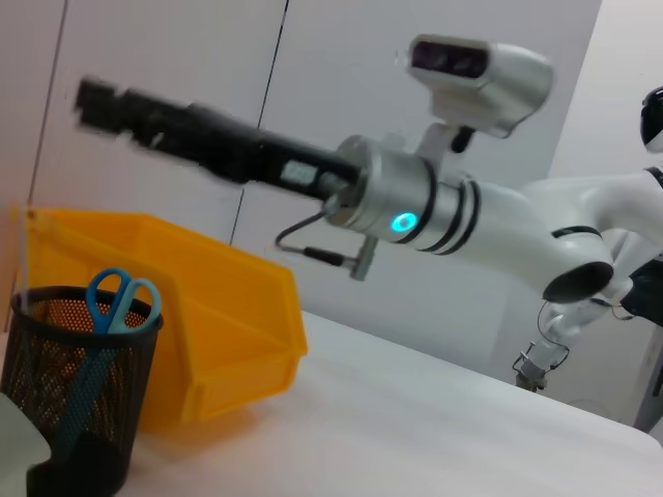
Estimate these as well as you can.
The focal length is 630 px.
The segment joining the surface at column 576, row 446 and the surface at column 611, row 67 has a length of two thousand three millimetres.
The depth of the surface at column 611, row 67 is two thousand two hundred seventy-six millimetres.
The surface at column 133, row 291 is at a depth of three hundred seventy-three millimetres.
The photo places the surface at column 429, row 382 at a depth of seven hundred nine millimetres.
Comparing the surface at column 532, row 381 with the surface at column 628, row 436, the object at greater depth is the surface at column 532, row 381.
